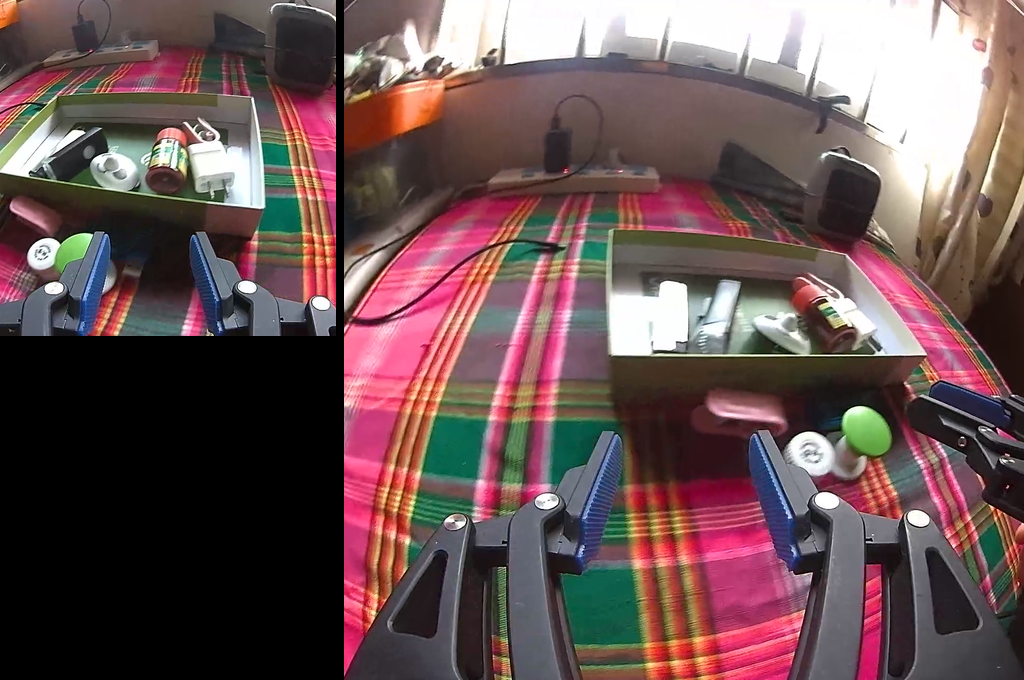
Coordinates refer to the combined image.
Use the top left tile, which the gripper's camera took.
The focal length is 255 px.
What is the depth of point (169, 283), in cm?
15.7
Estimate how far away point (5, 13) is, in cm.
48.0
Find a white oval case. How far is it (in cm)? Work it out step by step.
Pixel: (114, 171)
Edge pixels: (89, 166), (138, 174)
Apparent size = sqrt((138 - 89)**2 + (174 - 166)**2) = 50 px
Physical size ~ 4.3 cm
Depth = focal length * physical size / apparent size = 255 * 4.3 / 50 = 21.9 cm
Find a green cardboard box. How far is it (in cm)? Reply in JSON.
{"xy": [108, 198], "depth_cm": 17.8}
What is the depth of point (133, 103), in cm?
28.6
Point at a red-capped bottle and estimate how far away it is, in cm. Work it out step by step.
Pixel: (168, 162)
Edge pixels: (149, 157), (188, 164)
Apparent size = sqrt((188 - 149)**2 + (164 - 157)**2) = 40 px
Physical size ~ 3.2 cm
Depth = focal length * physical size / apparent size = 255 * 3.2 / 40 = 20.4 cm
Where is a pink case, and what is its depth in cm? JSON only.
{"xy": [35, 216], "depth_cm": 18.3}
